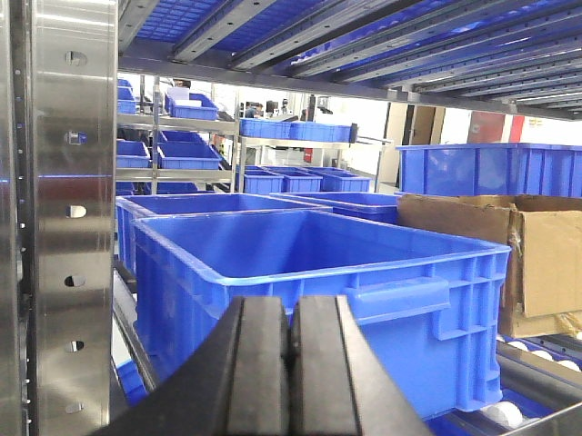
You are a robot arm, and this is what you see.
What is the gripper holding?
Nothing

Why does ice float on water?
Ice floats because it is less dense than liquid water.

How much larger is the depth of the spot at pixel (128, 42) than that of the cardboard box located at (536, 254)?
About 9.3 in.

So how far away from us is the large blue bin located at (318, 272) in this picture?
About 14.1 in.

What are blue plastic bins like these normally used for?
Storing and carrying items

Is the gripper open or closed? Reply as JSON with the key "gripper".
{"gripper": "closed"}

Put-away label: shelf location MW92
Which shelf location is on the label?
The label gives shelf location MW92.

